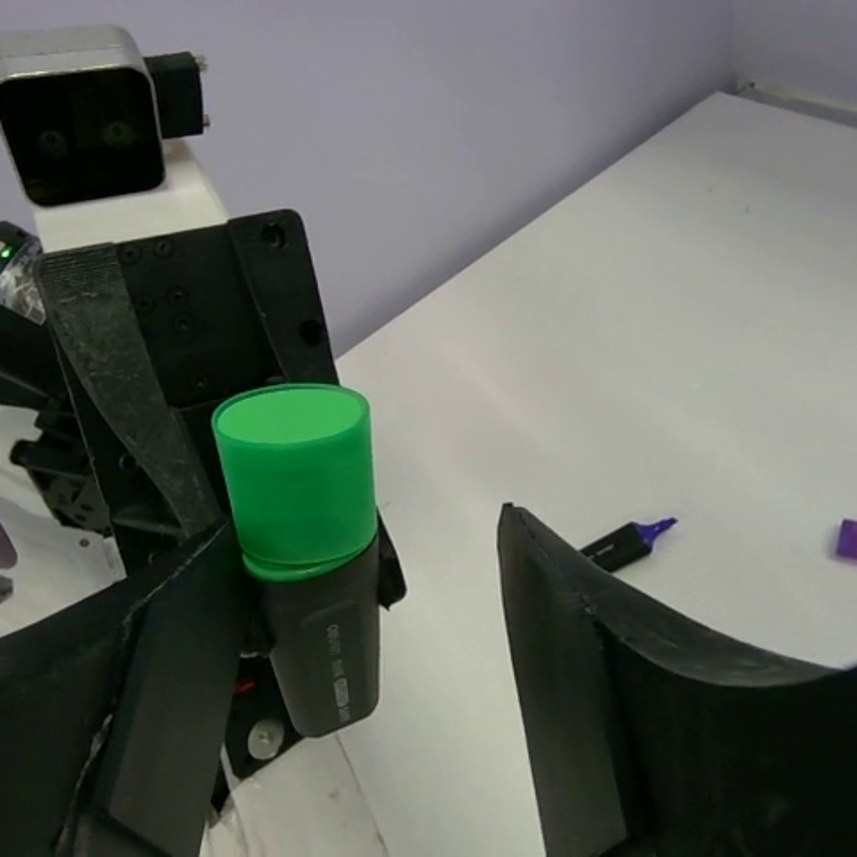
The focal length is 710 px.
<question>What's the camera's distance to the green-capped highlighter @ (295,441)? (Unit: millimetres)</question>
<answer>about 114 millimetres</answer>
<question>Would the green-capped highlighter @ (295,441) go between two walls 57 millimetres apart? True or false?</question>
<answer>true</answer>
